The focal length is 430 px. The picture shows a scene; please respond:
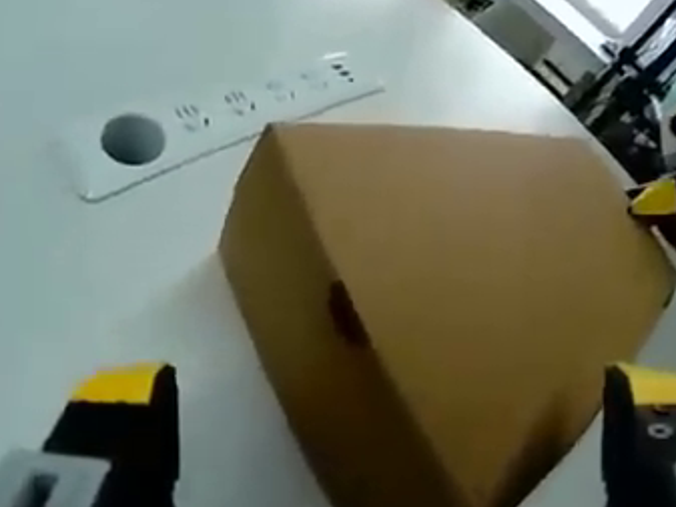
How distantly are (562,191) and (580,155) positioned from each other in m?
0.08

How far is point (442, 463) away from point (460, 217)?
3.94 inches

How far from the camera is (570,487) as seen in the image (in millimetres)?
226

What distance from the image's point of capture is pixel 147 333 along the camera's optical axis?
0.587 ft

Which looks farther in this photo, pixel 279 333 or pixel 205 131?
pixel 205 131

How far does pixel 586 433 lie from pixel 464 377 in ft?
0.73

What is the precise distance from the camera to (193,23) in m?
0.31

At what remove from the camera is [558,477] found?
0.23 meters

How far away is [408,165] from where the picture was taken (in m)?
0.17

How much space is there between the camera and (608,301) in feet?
0.61

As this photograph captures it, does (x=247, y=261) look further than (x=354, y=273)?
Yes

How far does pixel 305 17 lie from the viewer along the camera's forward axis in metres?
0.40

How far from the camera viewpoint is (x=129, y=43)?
26.2 cm

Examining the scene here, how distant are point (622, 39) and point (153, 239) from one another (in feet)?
15.73

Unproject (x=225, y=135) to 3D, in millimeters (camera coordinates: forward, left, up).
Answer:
(260, 74, 74)

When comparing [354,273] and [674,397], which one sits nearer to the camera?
[674,397]

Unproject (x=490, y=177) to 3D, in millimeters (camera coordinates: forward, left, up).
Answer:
(198, -76, 37)

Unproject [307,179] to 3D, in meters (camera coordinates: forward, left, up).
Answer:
(0.142, 0.010, 0.025)

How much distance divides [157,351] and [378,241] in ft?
0.37

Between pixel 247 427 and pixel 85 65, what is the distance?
24.8 centimetres

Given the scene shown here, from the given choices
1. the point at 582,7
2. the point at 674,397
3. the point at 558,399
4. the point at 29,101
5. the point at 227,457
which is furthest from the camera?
the point at 582,7

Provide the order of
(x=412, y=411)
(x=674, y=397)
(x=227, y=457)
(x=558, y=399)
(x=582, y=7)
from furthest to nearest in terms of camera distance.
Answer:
(x=582, y=7), (x=227, y=457), (x=558, y=399), (x=412, y=411), (x=674, y=397)

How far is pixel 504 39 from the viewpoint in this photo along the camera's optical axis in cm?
220.8
